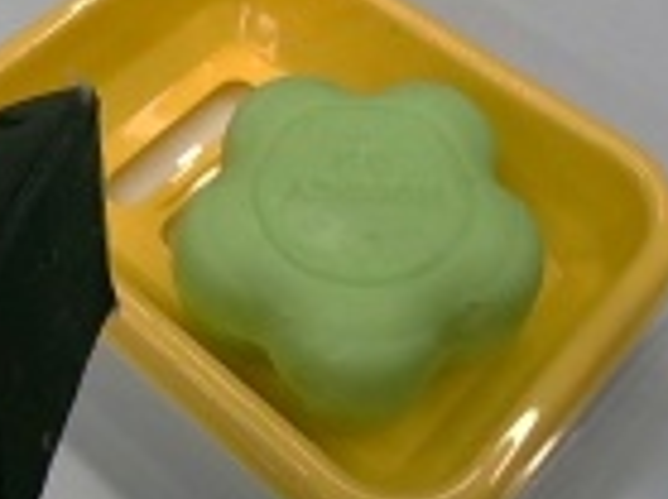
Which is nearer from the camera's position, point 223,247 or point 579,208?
point 223,247

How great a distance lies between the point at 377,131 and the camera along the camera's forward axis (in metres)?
0.187

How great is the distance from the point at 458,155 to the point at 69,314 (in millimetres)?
110

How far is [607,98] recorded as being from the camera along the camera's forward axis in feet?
0.817

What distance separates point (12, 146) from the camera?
0.280ft

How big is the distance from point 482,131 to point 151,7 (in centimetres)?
8.2

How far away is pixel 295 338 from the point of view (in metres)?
0.172

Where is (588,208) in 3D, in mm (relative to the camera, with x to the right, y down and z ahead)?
(50, -8, 206)

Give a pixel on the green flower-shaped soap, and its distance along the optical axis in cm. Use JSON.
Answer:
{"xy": [358, 237], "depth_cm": 17.5}

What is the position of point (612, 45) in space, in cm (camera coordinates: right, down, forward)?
(7.0, -5.1, 25.8)

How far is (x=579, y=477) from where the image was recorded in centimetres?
20.2

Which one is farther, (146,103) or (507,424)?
(146,103)

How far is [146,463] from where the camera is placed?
202mm

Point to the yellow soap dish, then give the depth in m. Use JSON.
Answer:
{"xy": [103, 40], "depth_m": 0.220}

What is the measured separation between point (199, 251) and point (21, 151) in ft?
0.312

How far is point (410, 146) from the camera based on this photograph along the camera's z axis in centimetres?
18.5

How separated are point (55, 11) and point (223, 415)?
94 millimetres

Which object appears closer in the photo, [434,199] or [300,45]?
[434,199]

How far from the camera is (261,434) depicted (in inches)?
6.64
